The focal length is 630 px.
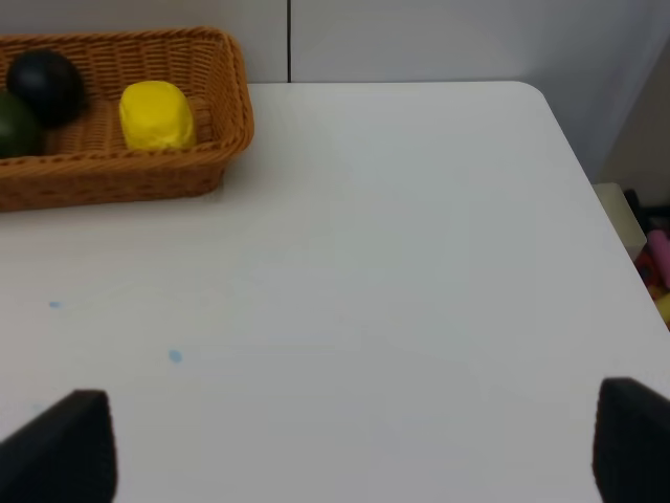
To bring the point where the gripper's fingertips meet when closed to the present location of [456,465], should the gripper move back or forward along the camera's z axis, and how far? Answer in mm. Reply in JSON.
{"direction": "forward", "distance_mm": 275}

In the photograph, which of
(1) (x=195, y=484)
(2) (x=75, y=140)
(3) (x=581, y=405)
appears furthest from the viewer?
(2) (x=75, y=140)

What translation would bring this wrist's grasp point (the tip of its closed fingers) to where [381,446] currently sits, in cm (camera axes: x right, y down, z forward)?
(2.5, 9.0, 28.1)

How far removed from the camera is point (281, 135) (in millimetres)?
619

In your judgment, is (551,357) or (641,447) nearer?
(641,447)

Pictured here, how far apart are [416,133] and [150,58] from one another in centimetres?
26.8

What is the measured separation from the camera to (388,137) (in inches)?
24.62

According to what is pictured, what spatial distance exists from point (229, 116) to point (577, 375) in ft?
1.145

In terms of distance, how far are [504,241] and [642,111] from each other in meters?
0.354

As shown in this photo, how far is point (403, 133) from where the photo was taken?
63.1 centimetres

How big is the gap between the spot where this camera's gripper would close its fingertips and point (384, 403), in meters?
0.311

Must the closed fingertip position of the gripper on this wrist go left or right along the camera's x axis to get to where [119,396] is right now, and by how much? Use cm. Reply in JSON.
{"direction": "left", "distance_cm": 14.5}

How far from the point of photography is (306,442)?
1.313 feet

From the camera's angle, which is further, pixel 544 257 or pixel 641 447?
pixel 544 257

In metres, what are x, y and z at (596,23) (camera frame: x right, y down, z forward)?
(0.273, -0.241, 0.665)

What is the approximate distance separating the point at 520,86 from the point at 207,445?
517 mm

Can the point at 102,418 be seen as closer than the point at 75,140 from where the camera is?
Yes

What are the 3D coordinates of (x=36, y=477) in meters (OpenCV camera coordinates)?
(-0.043, 0.032, 0.092)

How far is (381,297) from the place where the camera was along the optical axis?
484 mm

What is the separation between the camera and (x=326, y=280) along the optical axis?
49.3 cm

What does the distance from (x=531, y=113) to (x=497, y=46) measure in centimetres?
8.0

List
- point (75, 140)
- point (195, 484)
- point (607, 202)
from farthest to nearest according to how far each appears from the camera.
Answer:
point (607, 202) → point (75, 140) → point (195, 484)

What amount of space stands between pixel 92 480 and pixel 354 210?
45.1 centimetres

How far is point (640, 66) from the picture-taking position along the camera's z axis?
2.332ft

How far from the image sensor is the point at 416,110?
661 mm

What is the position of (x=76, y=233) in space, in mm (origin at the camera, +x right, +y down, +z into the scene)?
(-208, -18, 515)

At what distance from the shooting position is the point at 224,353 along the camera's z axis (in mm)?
443
